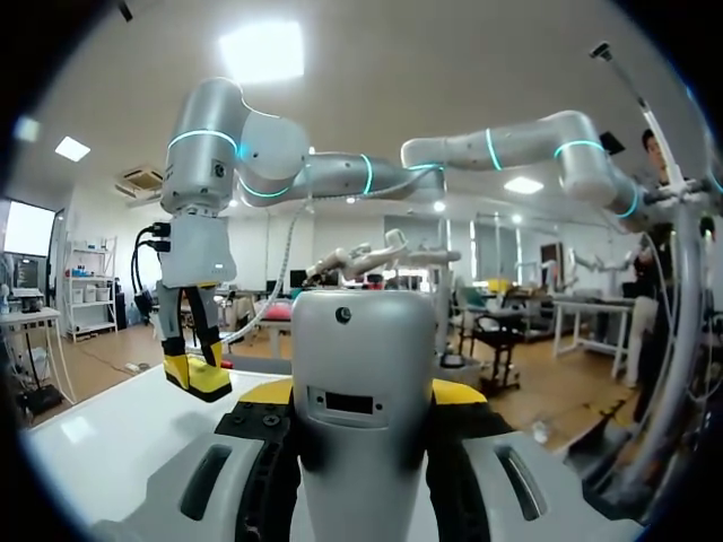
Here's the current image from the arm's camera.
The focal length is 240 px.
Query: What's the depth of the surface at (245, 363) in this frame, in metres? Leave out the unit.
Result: 0.51
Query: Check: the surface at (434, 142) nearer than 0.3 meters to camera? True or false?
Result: false
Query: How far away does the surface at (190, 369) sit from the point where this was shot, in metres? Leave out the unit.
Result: 0.23
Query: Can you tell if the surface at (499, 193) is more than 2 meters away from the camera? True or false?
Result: true
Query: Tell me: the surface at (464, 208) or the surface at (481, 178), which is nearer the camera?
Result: surface at (481, 178)
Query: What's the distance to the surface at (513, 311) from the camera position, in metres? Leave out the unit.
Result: 1.77
